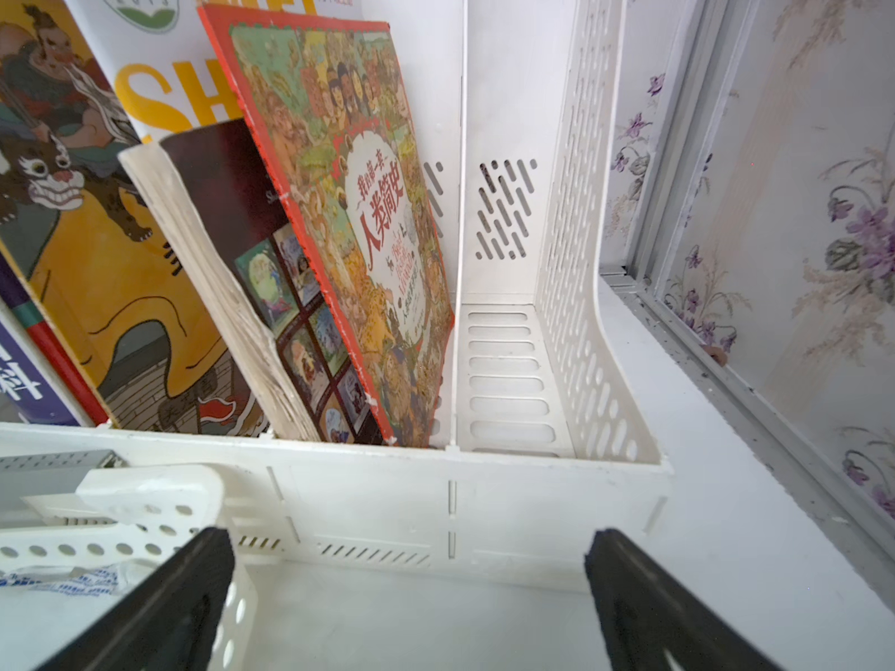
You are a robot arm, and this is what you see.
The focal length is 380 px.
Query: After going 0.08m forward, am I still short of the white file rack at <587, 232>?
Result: yes
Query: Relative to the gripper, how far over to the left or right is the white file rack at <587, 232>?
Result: 11.9cm to the right
